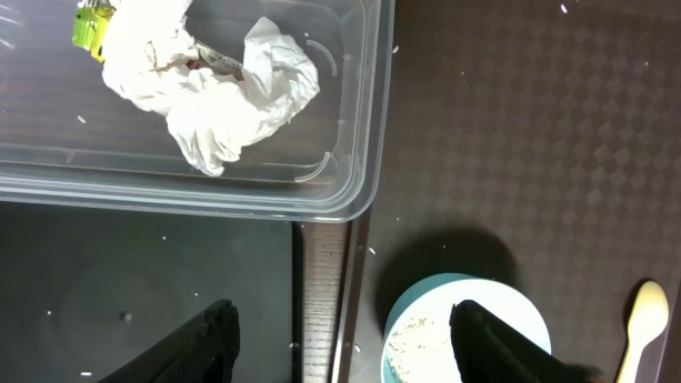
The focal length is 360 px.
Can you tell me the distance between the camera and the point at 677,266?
29.9 cm

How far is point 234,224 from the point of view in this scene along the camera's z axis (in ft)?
0.879

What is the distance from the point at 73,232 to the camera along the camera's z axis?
25.9 cm

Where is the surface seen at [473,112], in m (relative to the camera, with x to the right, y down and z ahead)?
(0.101, -0.060, 0.272)

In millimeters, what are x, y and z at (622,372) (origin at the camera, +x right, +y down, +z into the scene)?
(243, 156, 306)

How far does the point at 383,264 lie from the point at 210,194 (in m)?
0.156

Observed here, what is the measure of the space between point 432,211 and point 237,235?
0.149 m

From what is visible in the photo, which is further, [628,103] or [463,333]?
[628,103]

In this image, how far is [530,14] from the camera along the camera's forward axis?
0.876 feet

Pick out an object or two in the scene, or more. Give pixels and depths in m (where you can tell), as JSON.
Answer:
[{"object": "crumpled white tissue", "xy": [218, 86], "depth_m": 0.197}, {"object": "yellow-green wrapper", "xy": [91, 23], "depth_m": 0.218}, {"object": "black tray", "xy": [108, 291], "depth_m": 0.266}, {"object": "brown tray", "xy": [519, 123], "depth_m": 0.276}, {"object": "clear tub", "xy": [358, 158]}]

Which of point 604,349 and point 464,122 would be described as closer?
point 464,122

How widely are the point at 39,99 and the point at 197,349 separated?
268 millimetres

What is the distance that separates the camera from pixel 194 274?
269 mm

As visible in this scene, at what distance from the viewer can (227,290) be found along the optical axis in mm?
273

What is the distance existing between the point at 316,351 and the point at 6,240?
0.783ft

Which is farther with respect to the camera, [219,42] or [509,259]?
[509,259]

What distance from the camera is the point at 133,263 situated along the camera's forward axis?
0.265 meters

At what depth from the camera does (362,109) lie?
172mm
